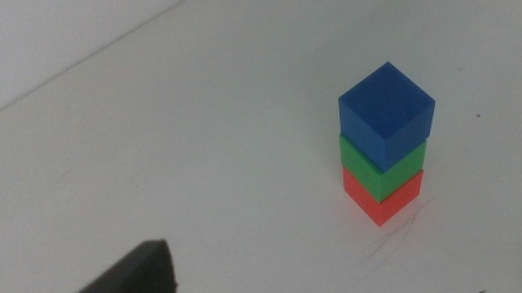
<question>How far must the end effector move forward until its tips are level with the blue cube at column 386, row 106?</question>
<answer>27.7 centimeters</answer>
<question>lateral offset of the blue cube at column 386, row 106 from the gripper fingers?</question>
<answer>right by 3.0 centimeters</answer>
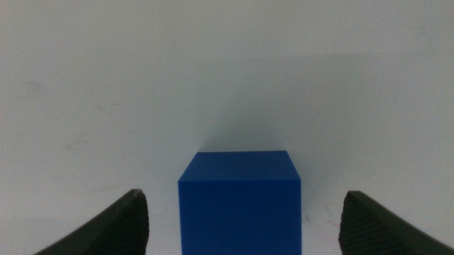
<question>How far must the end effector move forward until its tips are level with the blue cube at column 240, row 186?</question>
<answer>1.5 centimeters</answer>
